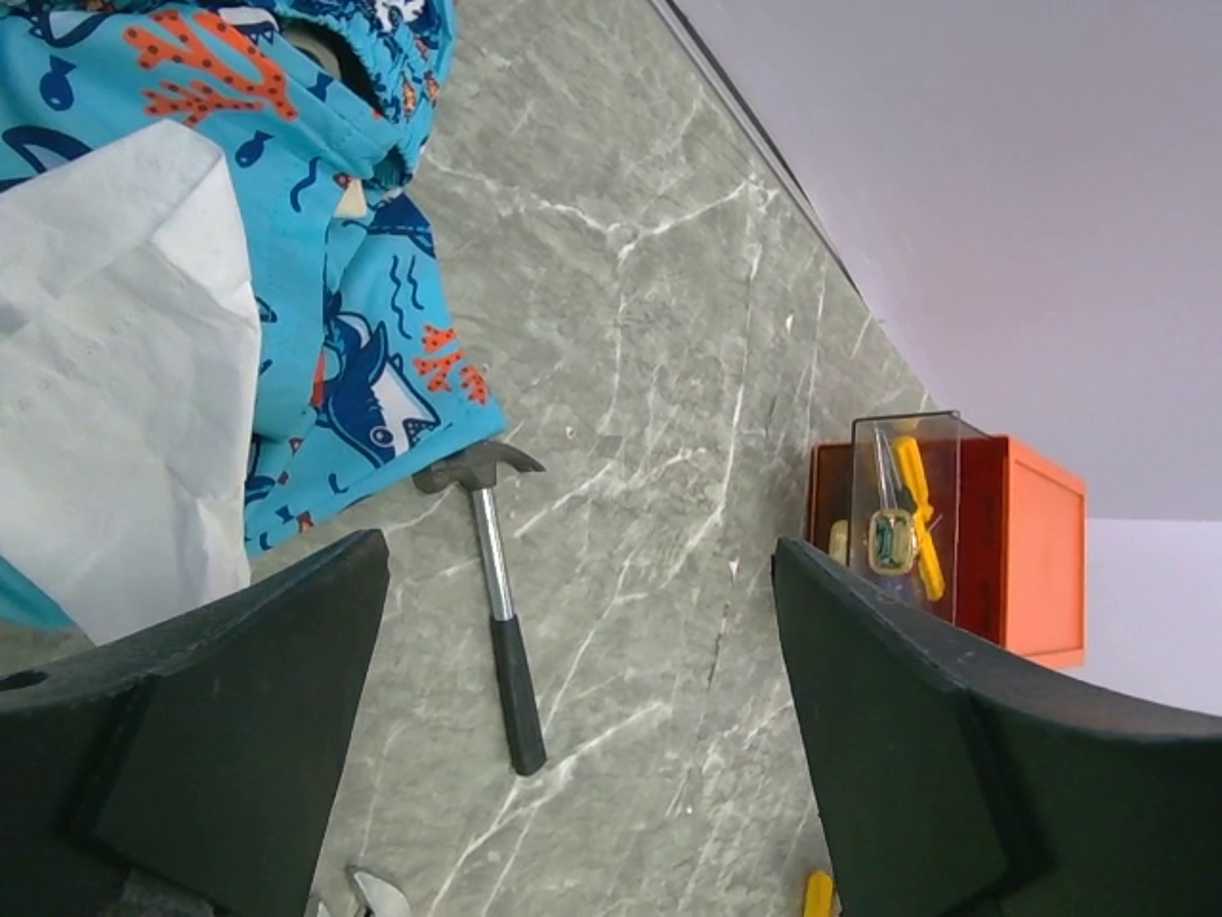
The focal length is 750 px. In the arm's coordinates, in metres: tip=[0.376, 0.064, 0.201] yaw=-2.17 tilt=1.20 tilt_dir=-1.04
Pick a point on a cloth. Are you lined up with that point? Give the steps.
Cloth: pixel (371, 390)
Spot straight below the gripper: (239, 549)
Gap right in the image ≈ 0.052 m
Gap up in the image ≈ 0.067 m
Image right, in the arm's axes = (cos(yaw), sin(yaw)) = (cos(-2.17), sin(-2.17)) = (-0.564, -0.826)
Image up, in the arm's axes = (-sin(yaw), cos(yaw)) = (0.826, -0.564)
Move = gap right · image right + gap up · image up = 0.052 · (-0.564, -0.826) + 0.067 · (0.826, -0.564) = (0.026, -0.081) m
New position = tip + move = (0.376, 0.064) + (0.026, -0.081) = (0.402, -0.017) m
Distance to move = √(0.026² + (-0.081)²) = 0.085 m
Lined up (within 0.02 m)? 0.085 ≥ 0.02, so no
